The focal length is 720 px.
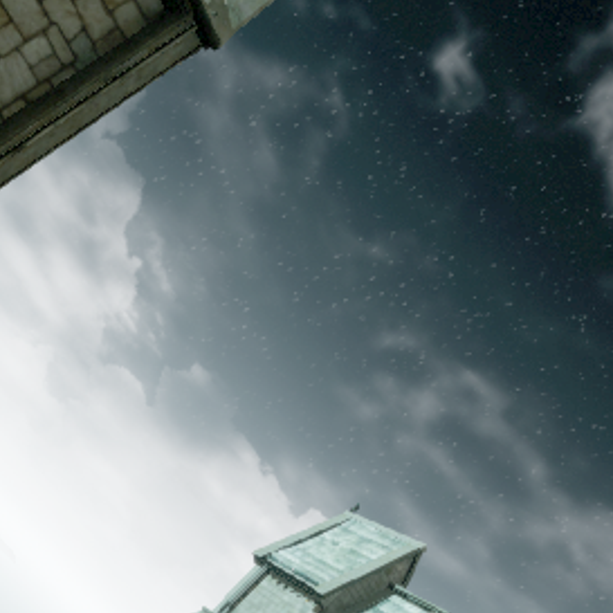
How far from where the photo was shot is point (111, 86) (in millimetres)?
10359

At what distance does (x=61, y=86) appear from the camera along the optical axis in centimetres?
1005

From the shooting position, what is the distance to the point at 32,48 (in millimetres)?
9847

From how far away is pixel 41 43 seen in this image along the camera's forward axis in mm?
9914

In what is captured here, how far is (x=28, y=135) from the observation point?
968 centimetres

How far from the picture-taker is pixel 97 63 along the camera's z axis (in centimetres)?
1035

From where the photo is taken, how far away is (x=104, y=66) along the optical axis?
10.3 m

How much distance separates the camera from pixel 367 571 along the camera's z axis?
3126 centimetres

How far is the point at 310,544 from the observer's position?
113ft
